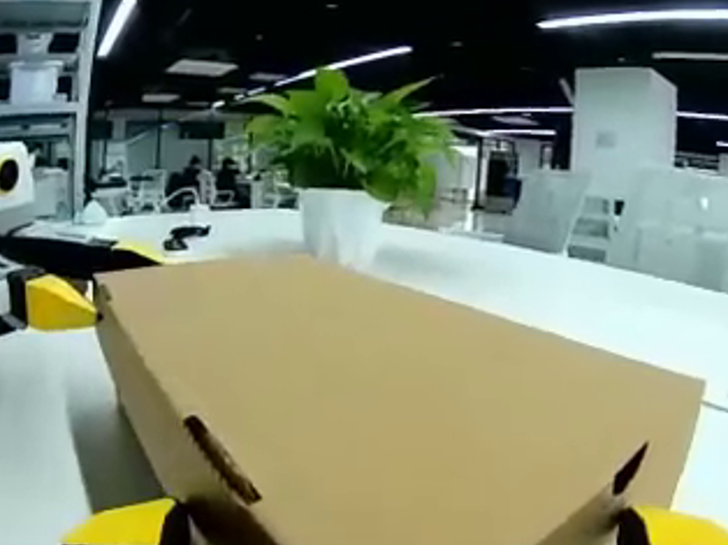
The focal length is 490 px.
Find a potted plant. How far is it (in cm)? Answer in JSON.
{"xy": [358, 149], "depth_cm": 76.2}
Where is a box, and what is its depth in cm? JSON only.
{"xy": [404, 467], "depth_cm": 10.2}
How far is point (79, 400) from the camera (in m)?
0.30
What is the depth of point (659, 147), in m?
4.96
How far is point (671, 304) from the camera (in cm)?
69.1
